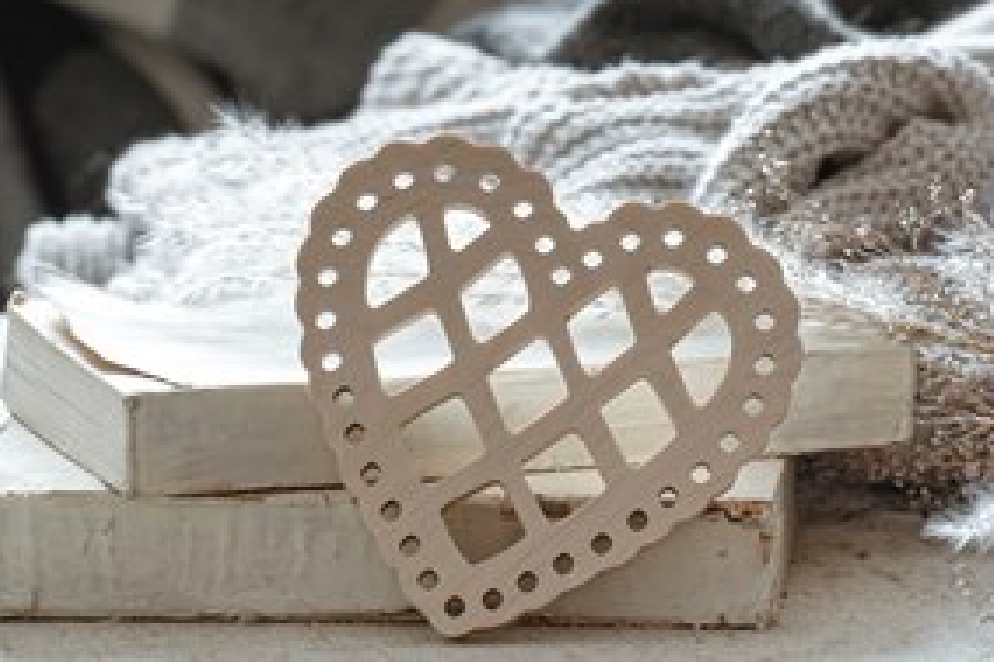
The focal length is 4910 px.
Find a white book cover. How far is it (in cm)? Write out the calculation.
Pixel: (267, 411)
Edge pixels: (1, 390), (911, 397)
Apparent span = sqrt((911 - 1)**2 + (397 - 390)**2) = 910 px
True span ~ 19.6 cm
Depth = focal length * true span / apparent span = 4910 * 19.6 / 910 = 105.8 cm
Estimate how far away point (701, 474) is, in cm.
103.7
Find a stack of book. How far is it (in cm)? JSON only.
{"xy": [278, 506], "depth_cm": 104.3}
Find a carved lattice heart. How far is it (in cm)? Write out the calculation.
Pixel: (502, 320)
Edge pixels: (299, 302), (768, 432)
Apparent span = sqrt((768 - 299)**2 + (432 - 302)**2) = 487 px
True span ~ 10.3 cm
Depth = focal length * true span / apparent span = 4910 * 10.3 / 487 = 103.8 cm
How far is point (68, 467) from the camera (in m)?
1.056
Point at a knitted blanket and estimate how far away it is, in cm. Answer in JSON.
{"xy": [775, 134], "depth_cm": 116.0}
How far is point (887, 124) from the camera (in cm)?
118.0
